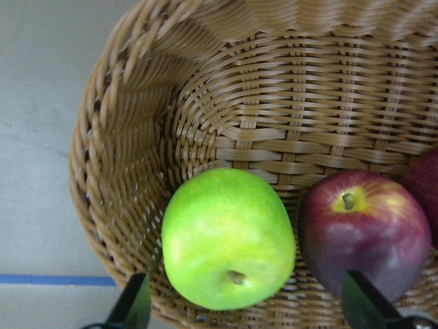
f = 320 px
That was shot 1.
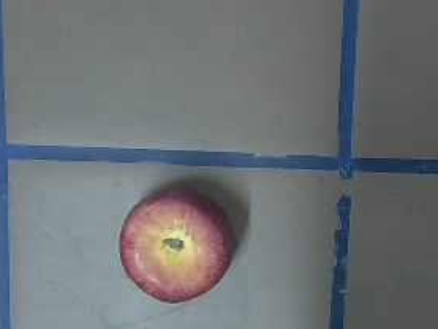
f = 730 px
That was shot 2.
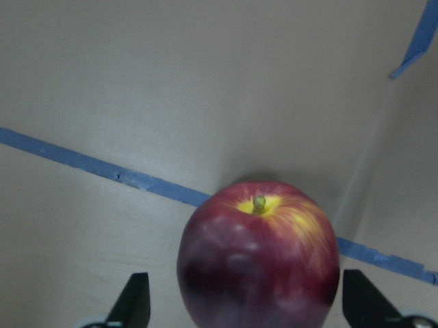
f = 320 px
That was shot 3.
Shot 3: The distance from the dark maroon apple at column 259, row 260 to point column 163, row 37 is 12.9 cm.
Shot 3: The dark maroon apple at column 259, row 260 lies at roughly 13.3 cm from the camera.
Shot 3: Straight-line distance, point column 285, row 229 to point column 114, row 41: 14.0 cm.
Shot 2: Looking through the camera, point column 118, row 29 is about 51.2 cm away.
